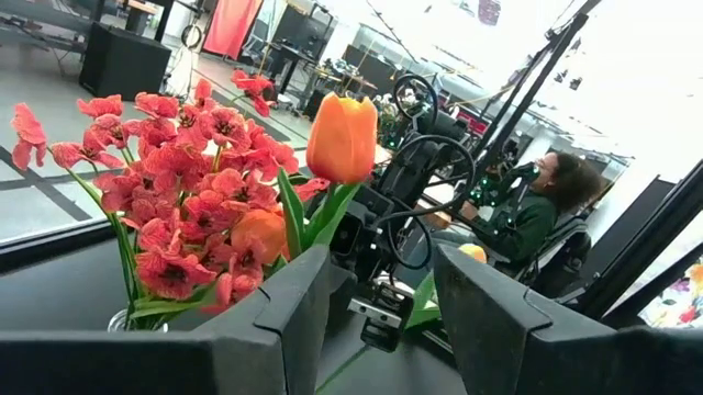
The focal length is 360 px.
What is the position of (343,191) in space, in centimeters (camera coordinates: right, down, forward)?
(-0.6, -0.5, 19.4)

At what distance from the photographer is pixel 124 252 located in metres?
0.26

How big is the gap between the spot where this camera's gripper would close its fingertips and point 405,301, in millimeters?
224

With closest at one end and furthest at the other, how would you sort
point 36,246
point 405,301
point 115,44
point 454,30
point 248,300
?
1. point 248,300
2. point 405,301
3. point 36,246
4. point 115,44
5. point 454,30

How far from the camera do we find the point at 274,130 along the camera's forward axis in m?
4.61

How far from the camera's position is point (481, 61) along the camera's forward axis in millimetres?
4823

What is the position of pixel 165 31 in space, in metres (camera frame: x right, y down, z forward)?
(-2.049, -1.844, 3.837)

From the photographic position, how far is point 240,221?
21.3cm

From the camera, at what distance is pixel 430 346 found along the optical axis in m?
0.71

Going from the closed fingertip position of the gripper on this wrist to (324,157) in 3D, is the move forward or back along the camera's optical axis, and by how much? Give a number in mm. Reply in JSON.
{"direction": "forward", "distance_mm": 52}

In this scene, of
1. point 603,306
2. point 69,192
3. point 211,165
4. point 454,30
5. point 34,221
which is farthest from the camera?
point 454,30

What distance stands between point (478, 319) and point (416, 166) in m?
0.41

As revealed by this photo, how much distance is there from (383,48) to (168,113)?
5.37 metres

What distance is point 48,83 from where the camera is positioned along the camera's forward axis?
111.16 inches

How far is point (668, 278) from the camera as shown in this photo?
2912 mm

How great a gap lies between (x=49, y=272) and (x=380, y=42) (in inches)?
209.12

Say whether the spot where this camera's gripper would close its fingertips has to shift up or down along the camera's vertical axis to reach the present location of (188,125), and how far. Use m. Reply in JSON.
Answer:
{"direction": "up", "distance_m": 0.067}

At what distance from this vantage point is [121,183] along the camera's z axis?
225mm

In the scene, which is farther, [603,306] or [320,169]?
[603,306]

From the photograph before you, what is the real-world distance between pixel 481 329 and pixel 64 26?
4178mm

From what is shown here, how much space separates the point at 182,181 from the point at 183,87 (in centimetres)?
450.4

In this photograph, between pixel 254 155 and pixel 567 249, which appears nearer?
pixel 254 155

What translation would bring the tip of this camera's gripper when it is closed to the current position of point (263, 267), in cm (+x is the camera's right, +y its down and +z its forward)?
(-6.3, 2.0, 9.9)

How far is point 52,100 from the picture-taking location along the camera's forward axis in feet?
8.64

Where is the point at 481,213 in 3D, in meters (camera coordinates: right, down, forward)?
(0.733, 0.073, 2.038)

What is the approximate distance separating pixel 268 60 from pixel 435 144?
5.57m
